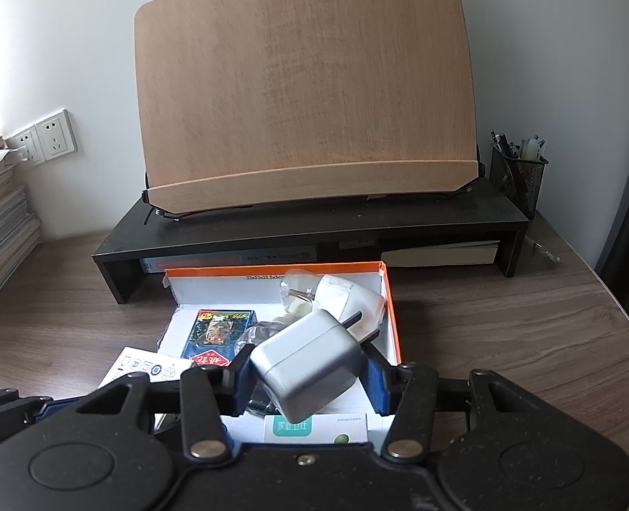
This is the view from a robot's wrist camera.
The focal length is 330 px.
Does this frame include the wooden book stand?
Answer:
yes
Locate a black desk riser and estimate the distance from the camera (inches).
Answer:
(314, 234), 12.5 inches
